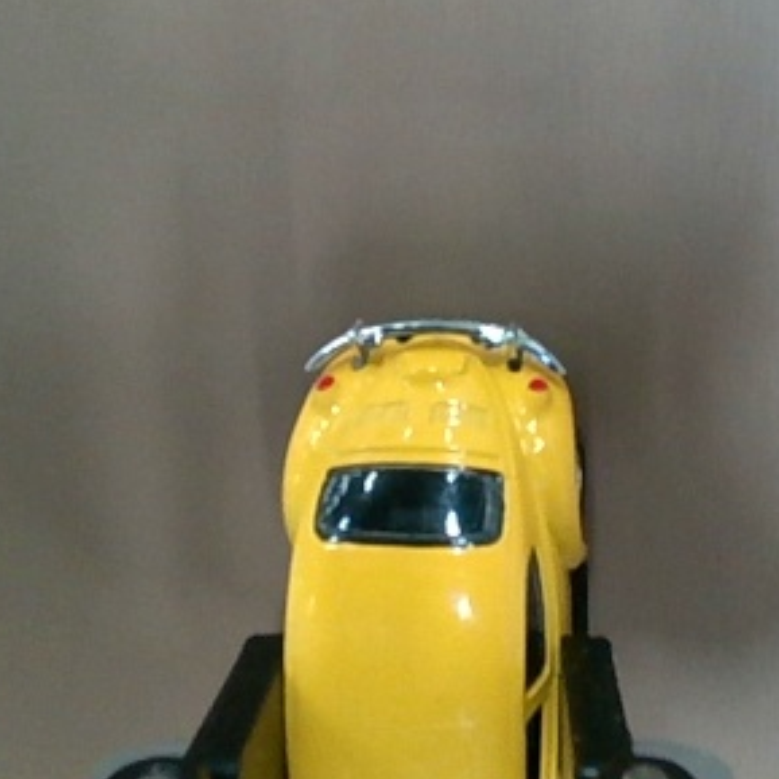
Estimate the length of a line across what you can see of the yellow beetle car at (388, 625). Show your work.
Physical size ≈ 4.0 cm
Edges: (287, 625), (570, 625)
Size in the image = 570 - 287 = 283 px
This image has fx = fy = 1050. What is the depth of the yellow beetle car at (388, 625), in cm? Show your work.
Distance from the camera = focal length × physical size / size in the image = 1050 × 4.0 / 283 = 14.8 cm
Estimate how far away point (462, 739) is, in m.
0.136
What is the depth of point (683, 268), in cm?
16.3
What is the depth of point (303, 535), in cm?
14.1
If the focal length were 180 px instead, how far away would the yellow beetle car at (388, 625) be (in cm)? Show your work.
Distance from the camera = focal length × physical size / size in the image = 180 × 4.0 / 283 = 2.5 cm
